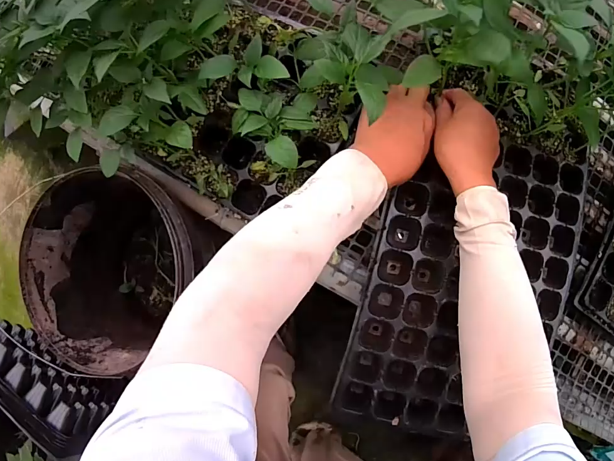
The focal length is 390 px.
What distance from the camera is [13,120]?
2.346 feet

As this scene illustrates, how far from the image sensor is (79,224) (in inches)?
24.15

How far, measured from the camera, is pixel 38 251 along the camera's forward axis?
540 millimetres

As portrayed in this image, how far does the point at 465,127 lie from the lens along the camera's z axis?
14.65 inches

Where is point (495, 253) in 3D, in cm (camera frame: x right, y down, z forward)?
(17.6, 2.2, 33.0)

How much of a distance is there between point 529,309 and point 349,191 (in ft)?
0.672

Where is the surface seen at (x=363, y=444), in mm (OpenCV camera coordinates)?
(126, 486, 774)

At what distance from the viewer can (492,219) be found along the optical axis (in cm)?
33.7

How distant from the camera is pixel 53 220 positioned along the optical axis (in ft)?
1.791

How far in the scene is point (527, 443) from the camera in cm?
22.0

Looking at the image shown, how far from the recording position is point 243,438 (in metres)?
0.203

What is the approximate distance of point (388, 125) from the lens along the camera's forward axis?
387 millimetres

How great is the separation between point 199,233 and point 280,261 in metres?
0.255

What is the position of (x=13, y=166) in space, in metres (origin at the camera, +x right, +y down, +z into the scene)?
(-0.910, -0.194, 0.930)
